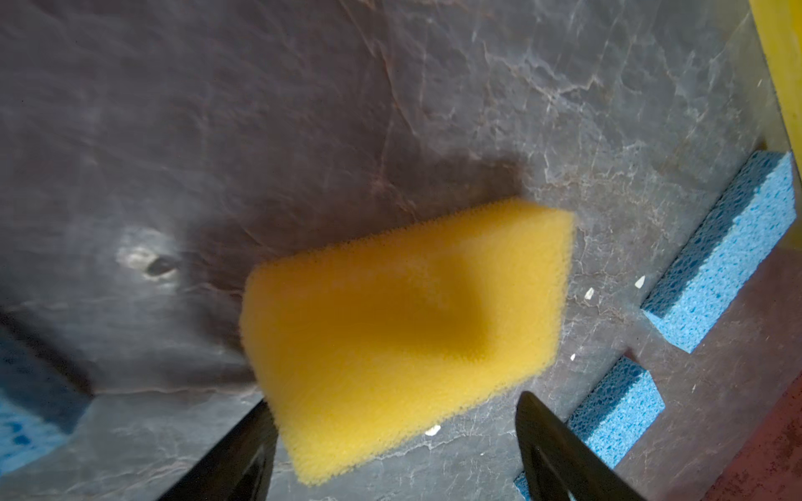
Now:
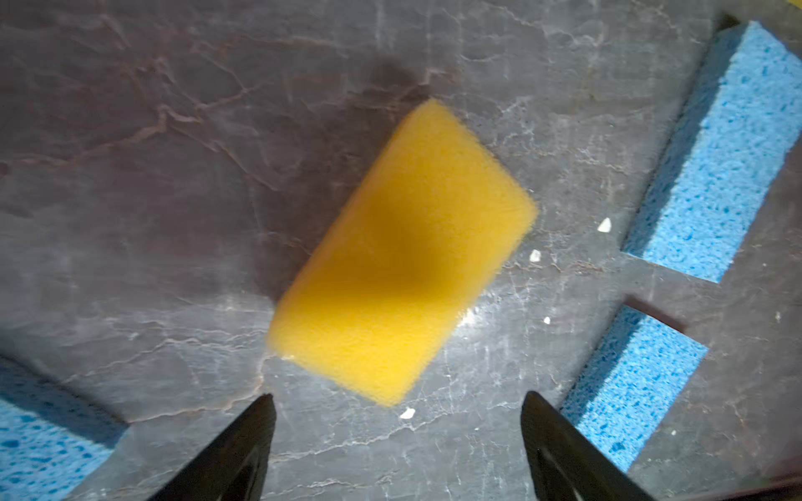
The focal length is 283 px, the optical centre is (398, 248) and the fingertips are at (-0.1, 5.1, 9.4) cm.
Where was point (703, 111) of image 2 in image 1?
[737, 209]
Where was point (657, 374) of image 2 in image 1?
[631, 422]
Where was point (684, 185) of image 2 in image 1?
[708, 265]
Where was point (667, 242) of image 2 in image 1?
[681, 310]
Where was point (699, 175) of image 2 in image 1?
[717, 261]
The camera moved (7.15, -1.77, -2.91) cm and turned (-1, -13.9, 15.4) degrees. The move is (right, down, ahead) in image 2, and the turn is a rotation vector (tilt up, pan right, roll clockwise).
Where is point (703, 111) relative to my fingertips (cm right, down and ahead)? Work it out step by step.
In image 1: (737, 209)
Lens distortion: small
With the camera's turn undone = (737, 209) rotated by (1, 13.9, -15.4) degrees = (942, 44)
Parallax in x = 942 − 703 = 239 px
Pixels from centre = 942 − 398 = 544 px
Depth = (focal length × move right − pixels from centre × move ahead) / parallax = (283 × 7.15 − 544 × (-2.91)) / 239 = (2023.45 − (-1583.04)) / 239 = 3606.49 / 239 = 15.1 cm
Right of the camera ≈ 16.4 cm
Down from the camera ≈ -6.9 cm
Offset = (right, down, depth) − fingertips = (16.4, -6.9, 15.1) − (-0.1, 5.1, 9.4) = (16.5, -12.0, 5.7) cm
If I closed now, would that point be between the fingertips? no
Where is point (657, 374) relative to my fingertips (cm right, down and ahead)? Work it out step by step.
In image 1: (631, 422)
Lens distortion: small
With the camera's turn undone = (631, 422) rotated by (1, 13.9, -15.4) degrees = (831, 370)
Parallax in x = 831 − 657 = 174 px
Pixels from centre = 831 − 398 = 433 px
Depth = (focal length × move right − pixels from centre × move ahead) / parallax = (283 × 7.15 − 433 × (-2.91)) / 174 = (2023.45 − (-1260.03)) / 174 = 3283.48 / 174 = 18.9 cm
Right of the camera ≈ 17.4 cm
Down from the camera ≈ 7.9 cm
Offset = (right, down, depth) − fingertips = (17.4, 7.9, 18.9) − (-0.1, 5.1, 9.4) = (17.5, 2.8, 9.5) cm
If I closed now, would that point be between the fingertips? no
